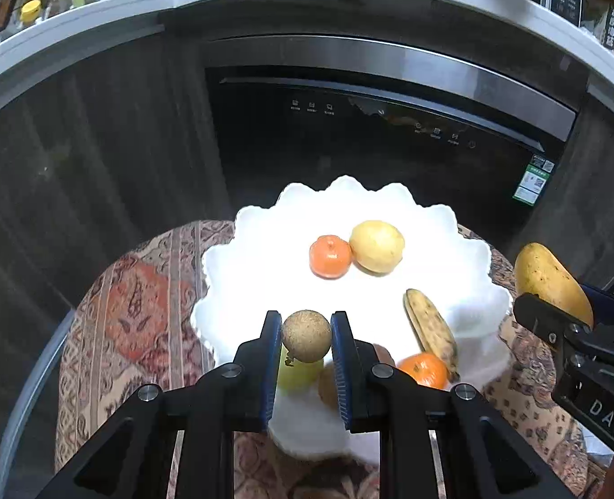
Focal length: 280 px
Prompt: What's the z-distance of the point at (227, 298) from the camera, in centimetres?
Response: about 24.0 centimetres

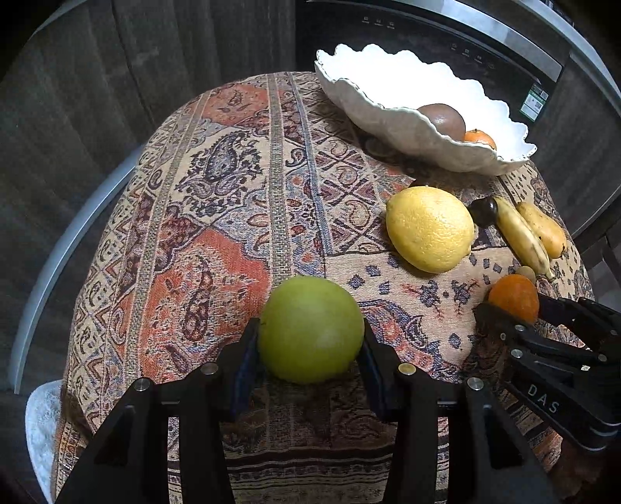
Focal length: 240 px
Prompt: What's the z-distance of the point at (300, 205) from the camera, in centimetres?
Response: about 18.0 centimetres

